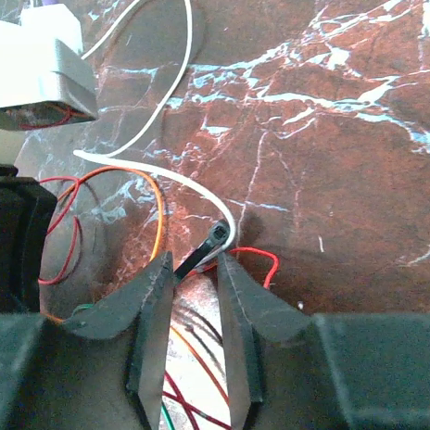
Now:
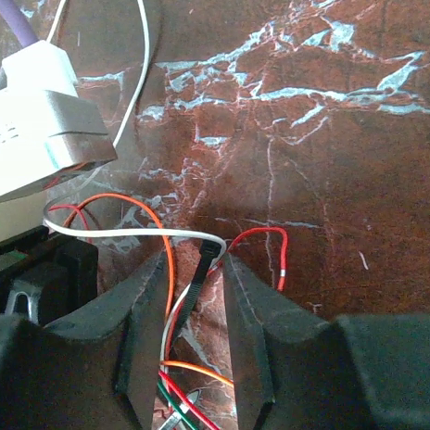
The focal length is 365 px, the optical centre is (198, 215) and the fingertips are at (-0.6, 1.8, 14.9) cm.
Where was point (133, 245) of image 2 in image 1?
[120, 215]
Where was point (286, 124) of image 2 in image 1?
[280, 122]
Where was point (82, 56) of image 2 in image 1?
[127, 53]
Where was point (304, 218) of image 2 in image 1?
[277, 202]
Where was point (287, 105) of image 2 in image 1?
[284, 106]
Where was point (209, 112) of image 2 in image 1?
[219, 106]
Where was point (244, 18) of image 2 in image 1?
[266, 37]
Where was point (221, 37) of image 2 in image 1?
[244, 50]
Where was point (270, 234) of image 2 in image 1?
[244, 214]
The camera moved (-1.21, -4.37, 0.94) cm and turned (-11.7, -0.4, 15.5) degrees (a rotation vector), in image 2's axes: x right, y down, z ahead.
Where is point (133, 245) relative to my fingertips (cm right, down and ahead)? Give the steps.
Same point in image 1: (120, 215)
Lens distortion: small
Without the rotation = (120, 215) rotated by (11.7, 0.4, -15.5) degrees = (114, 161)
Disparity in y = 161 - 245 = -84 px
Pixels from centre = 161 - 215 = -54 px
Depth = (focal length · move down - pixels from centre · move ahead) / disparity = (365 · (-4.37) - (-54) · 0.94) / (-84) = (-1595.05 - (-50.76)) / (-84) = -1544.29 / (-84) = 18.4 cm
Right of the camera = (x - centre x) · depth / focal length = (133 - 198) · 18.4 / 365 = -3.3 cm
Down from the camera = (y - centre y) · depth / focal length = (245 - 215) · 18.4 / 365 = 1.5 cm
Offset = (right, down, depth) - fingertips = (-3.3, 1.5, 18.4) - (-0.6, 1.8, 14.9) = (-2.7, -0.3, 3.5) cm
If I closed now, would that point be between the fingertips? no
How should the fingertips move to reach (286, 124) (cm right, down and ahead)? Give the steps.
Same point in image 1: (280, 122)
Lens distortion: small
Without the rotation = (280, 122) rotated by (11.7, 0.4, -15.5) degrees = (249, 16)
Disparity in y = 16 - 124 = -108 px
Pixels from centre = 16 - 215 = -199 px
Depth = (focal length · move down - pixels from centre · move ahead) / disparity = (365 · (-4.37) - (-199) · 0.94) / (-108) = (-1595.05 - (-187.06)) / (-108) = -1407.99 / (-108) = 13.0 cm
Right of the camera = (x - centre x) · depth / focal length = (286 - 198) · 13.0 / 365 = 3.1 cm
Down from the camera = (y - centre y) · depth / focal length = (124 - 215) · 13.0 / 365 = -3.2 cm
Offset = (right, down, depth) - fingertips = (3.1, -3.2, 13.0) - (-0.6, 1.8, 14.9) = (3.7, -5.0, -1.9) cm
If I closed now, would that point be between the fingertips? no
